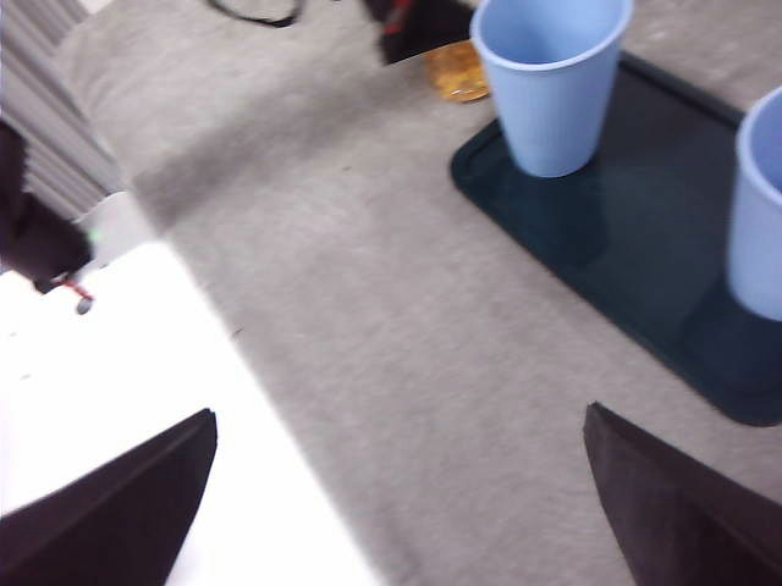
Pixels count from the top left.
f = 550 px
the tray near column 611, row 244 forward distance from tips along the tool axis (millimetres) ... 232
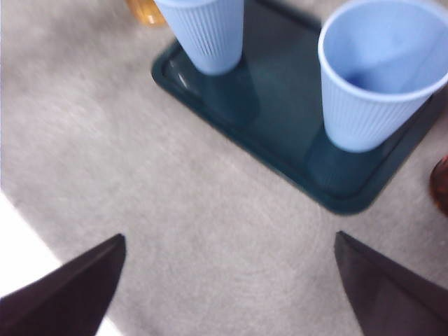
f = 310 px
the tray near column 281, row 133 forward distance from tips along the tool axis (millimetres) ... 193
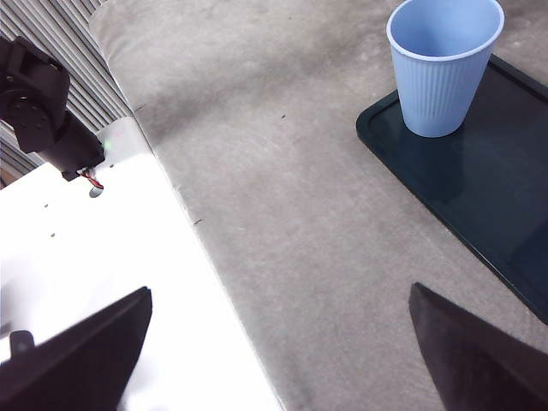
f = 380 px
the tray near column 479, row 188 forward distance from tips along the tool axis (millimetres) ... 216
